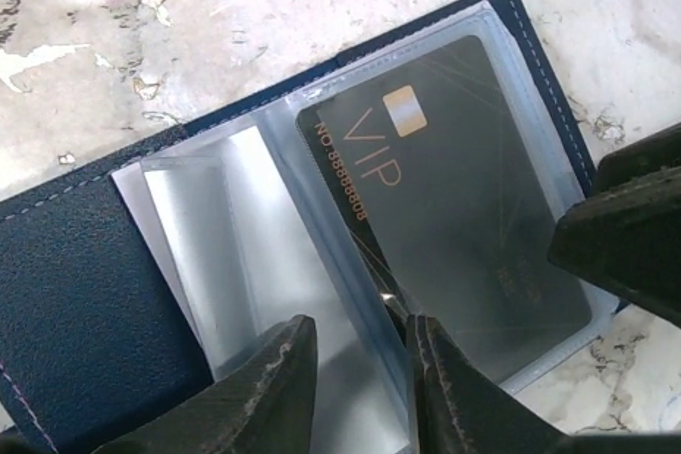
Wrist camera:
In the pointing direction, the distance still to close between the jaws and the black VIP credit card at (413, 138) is 0.042 metres.
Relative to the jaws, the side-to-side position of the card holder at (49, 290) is 0.065 metres left.
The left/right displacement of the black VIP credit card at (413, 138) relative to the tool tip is 0.012 metres right.
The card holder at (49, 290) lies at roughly 0.132 metres from the camera.
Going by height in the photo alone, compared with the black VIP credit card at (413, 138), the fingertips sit lower.
